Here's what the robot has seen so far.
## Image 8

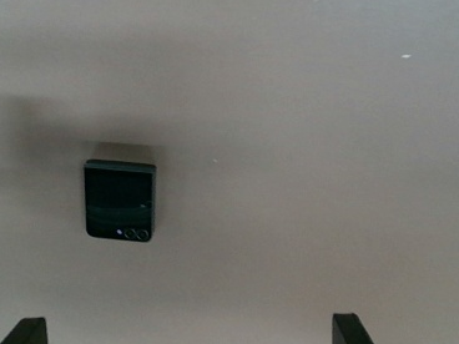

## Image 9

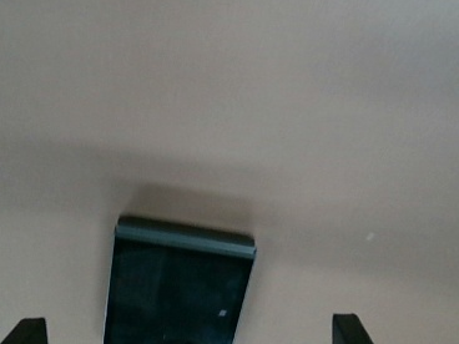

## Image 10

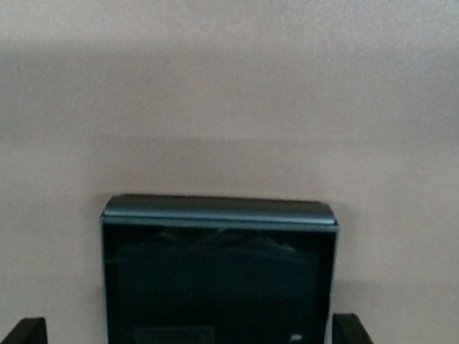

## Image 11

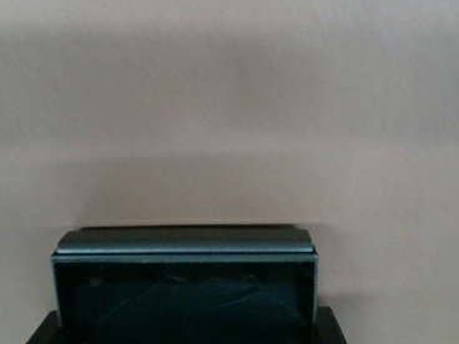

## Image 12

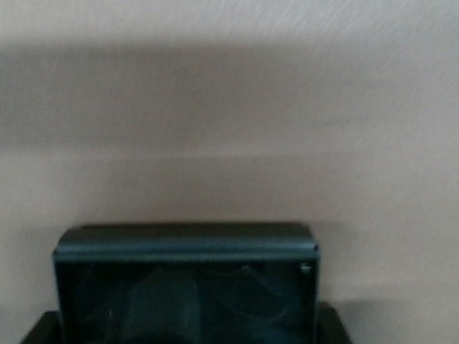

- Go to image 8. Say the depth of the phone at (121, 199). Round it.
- Approximately 49 cm
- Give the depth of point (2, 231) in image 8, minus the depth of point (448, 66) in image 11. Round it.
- 40 cm
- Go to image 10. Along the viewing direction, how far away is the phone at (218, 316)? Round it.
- Approximately 15 cm
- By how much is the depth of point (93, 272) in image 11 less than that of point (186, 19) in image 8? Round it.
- 31 cm
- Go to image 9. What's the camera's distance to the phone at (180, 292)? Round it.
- Approximately 25 cm
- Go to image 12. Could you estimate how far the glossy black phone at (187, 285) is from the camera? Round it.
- Approximately 13 cm
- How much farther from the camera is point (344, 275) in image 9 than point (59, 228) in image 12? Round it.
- 13 cm
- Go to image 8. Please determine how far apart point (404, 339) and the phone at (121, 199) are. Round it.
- Approximately 35 cm
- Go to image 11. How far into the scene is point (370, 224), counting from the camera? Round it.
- Approximately 14 cm
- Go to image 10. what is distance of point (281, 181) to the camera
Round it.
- Approximately 15 cm
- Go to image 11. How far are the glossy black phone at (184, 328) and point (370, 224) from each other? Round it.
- Approximately 6 cm
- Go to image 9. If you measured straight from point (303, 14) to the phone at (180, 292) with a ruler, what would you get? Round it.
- Approximately 15 cm
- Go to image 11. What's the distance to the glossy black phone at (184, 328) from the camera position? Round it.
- Approximately 13 cm
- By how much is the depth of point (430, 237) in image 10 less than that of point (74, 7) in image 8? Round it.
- 28 cm
